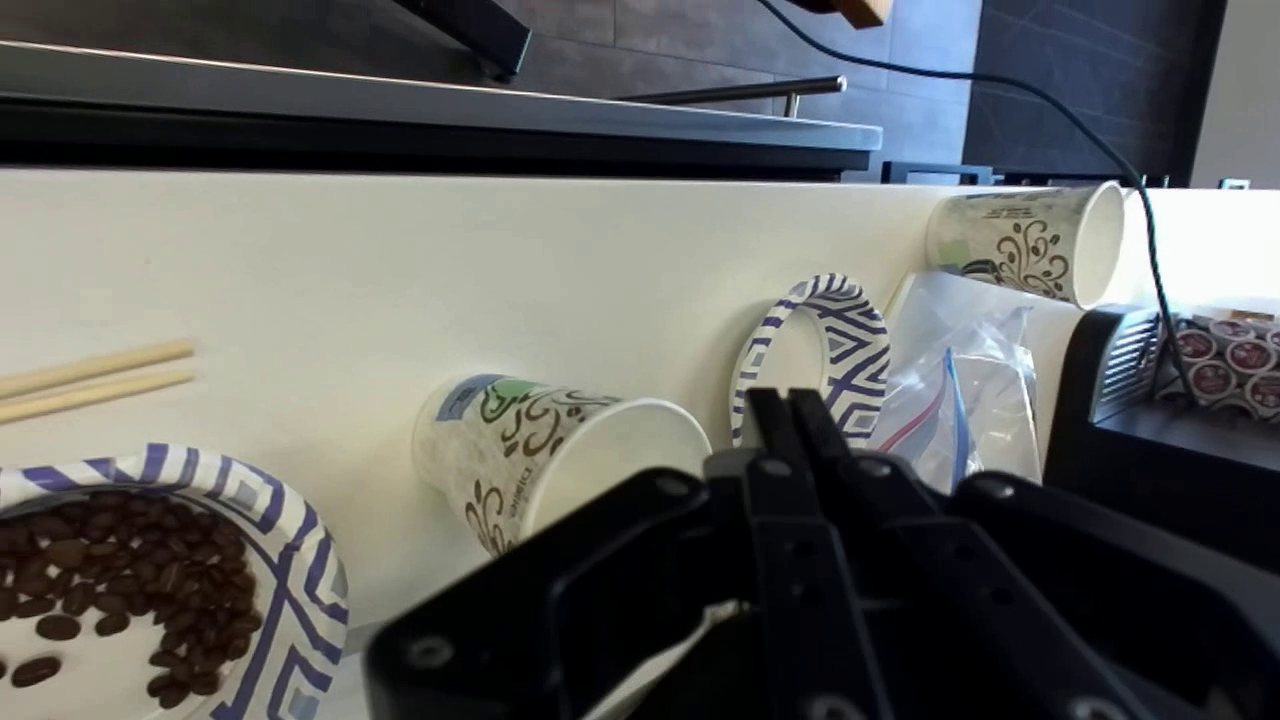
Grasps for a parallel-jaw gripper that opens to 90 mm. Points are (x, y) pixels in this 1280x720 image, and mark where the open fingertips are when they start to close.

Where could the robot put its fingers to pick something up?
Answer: [[805, 326], [828, 263]]

